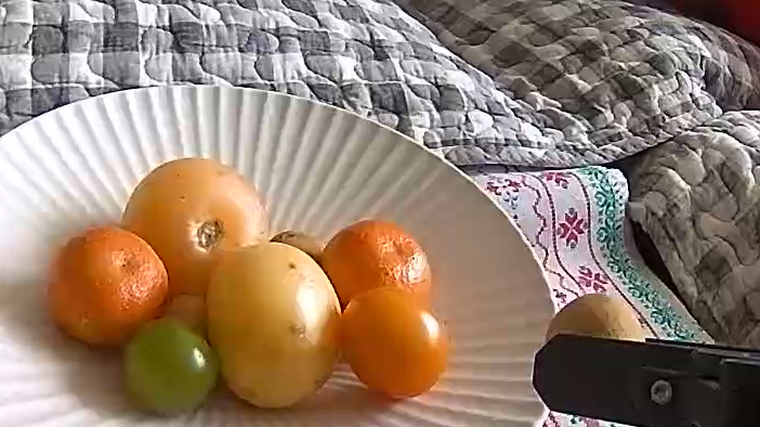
The green tomato at pixel column 169, row 365 vs the yellow-green tomato at pixel column 272, row 297: smaller in real life is the green tomato.
from the camera's view, the orange tomato at pixel column 392, row 340 is, relative to the green tomato at pixel column 169, row 365, on the right.
from the camera's view, the white ribbed plate at pixel column 43, row 395 is, relative to the yellow-green tomato at pixel column 272, row 297, on the left.
